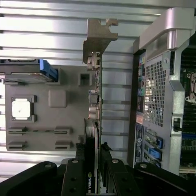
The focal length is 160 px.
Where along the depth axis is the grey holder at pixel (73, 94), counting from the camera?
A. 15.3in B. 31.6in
A. 15.3in
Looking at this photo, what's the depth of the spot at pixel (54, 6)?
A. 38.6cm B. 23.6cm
A. 38.6cm
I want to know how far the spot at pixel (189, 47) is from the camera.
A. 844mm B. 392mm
B. 392mm
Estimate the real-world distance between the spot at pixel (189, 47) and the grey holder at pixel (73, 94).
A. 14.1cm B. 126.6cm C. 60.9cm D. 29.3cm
D. 29.3cm
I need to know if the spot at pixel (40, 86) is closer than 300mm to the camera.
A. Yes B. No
B. No
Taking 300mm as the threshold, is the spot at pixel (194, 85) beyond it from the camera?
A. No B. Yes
B. Yes
